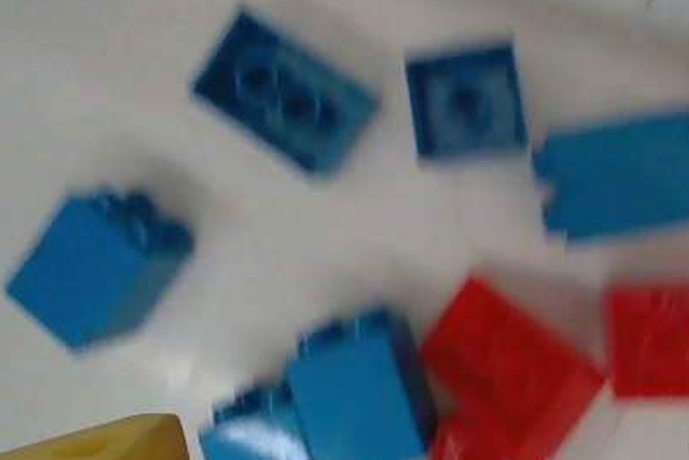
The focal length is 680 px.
Prompt: From the camera's spot, on which side of the blue brick located at (297, 104) should I tell someone to look for the long red lego located at (684, 341), right or left? Format: JSON
Response: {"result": "right"}

Prompt: Which way do you tap the blue brick located at (297, 104), left or right in this view, to close the gap between it and the long red lego located at (684, 341)? Format: JSON
Response: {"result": "right"}

Prompt: With y measured upward from the image's bottom edge, is the y of the long red lego located at (684, 341) less than the y of the blue brick located at (297, 104)? Format: JSON
Response: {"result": "yes"}

